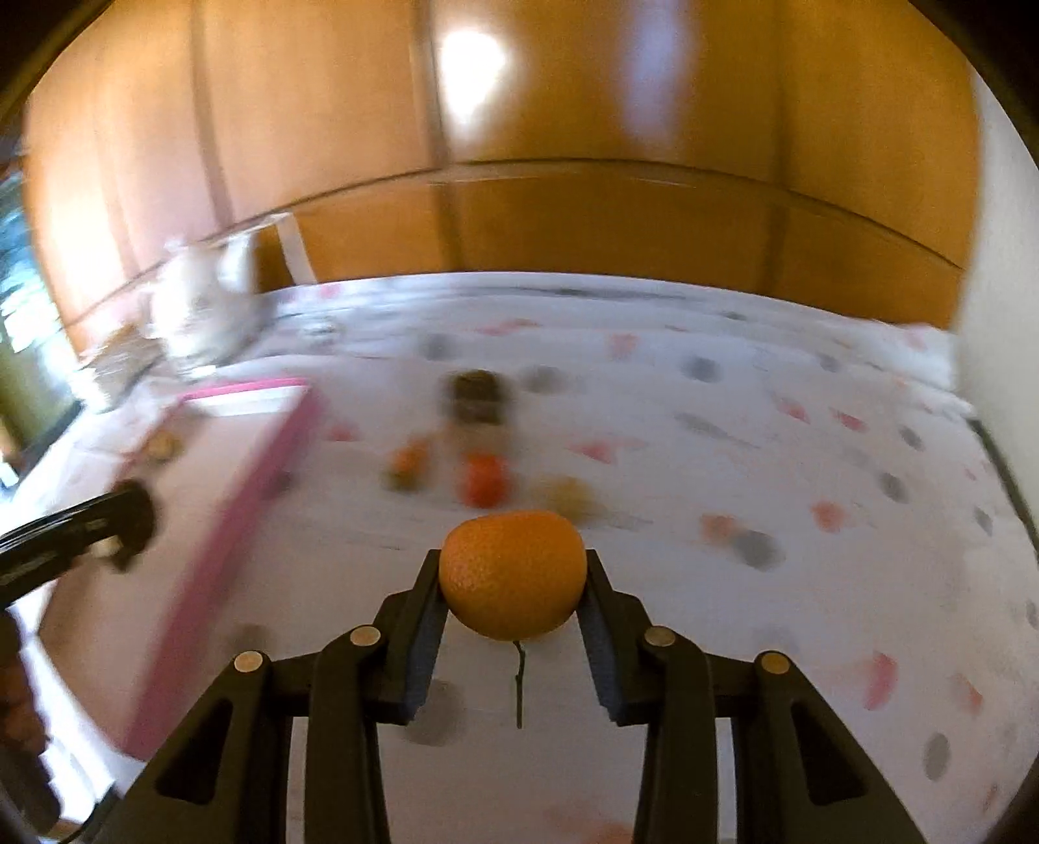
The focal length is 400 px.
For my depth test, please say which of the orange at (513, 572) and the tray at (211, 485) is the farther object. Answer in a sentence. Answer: The farther one is the tray.
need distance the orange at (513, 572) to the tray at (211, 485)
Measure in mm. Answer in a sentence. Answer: I get 275 millimeters.
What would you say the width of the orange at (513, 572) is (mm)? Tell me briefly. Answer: Somewhere near 37 millimeters.
